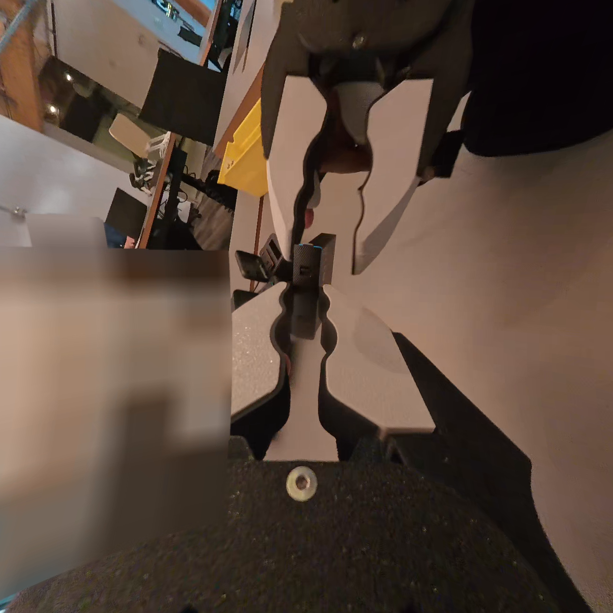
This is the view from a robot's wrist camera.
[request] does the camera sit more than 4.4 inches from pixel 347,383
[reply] no
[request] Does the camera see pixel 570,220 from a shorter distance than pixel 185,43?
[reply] yes
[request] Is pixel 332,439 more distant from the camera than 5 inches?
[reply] yes
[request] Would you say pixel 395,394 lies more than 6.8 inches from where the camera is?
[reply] no
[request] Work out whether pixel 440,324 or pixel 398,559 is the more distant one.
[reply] pixel 440,324
